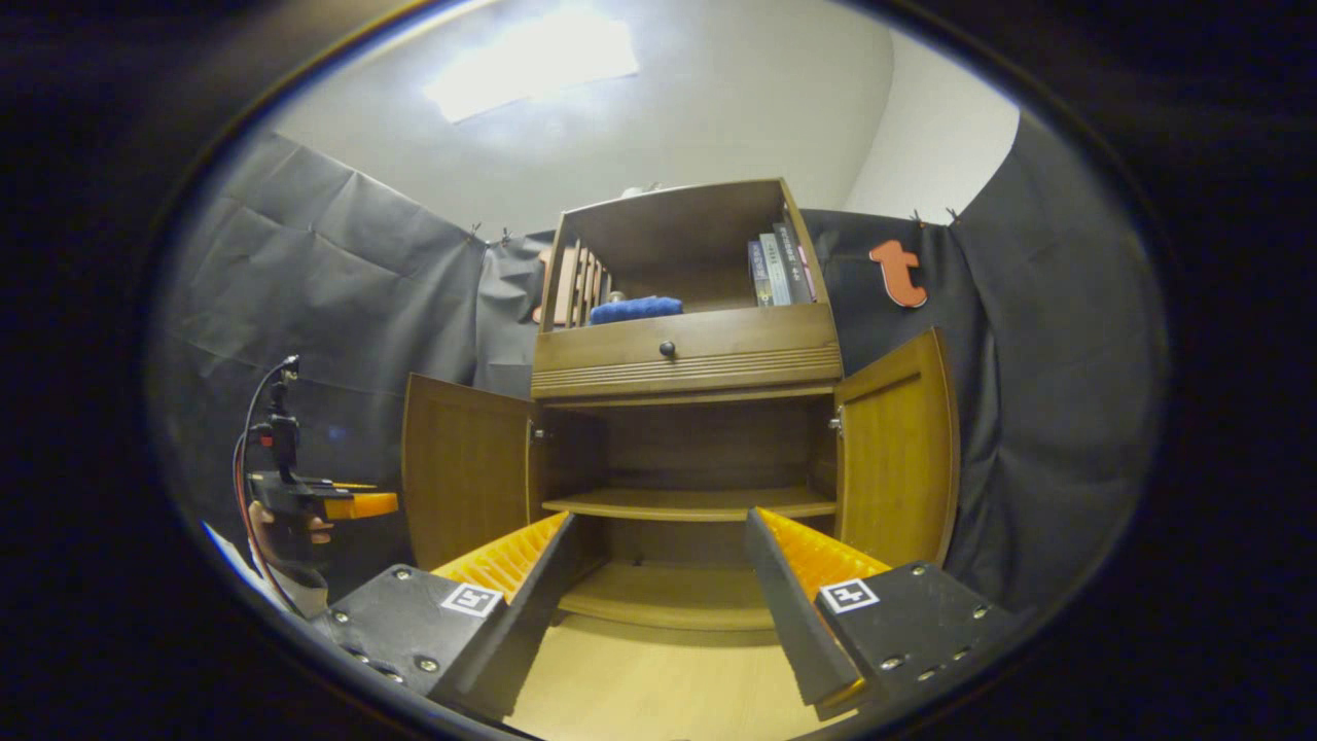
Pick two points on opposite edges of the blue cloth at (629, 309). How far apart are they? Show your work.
Physical size ≈ 18.8 cm
Opposite edges: (590, 314), (681, 303)
Size in the image = √((681 - 590)² + (314 - 303)²) = 92 px
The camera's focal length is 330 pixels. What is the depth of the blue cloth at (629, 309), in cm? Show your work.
Depth = focal length × physical size / size in the image = 330 × 18.8 / 92 = 67.4 cm
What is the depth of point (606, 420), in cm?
92.4
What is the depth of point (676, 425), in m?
0.907
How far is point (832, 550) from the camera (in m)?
0.099
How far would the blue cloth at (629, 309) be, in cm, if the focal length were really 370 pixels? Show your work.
Depth = focal length × physical size / size in the image = 370 × 18.8 / 92 = 75.6 cm
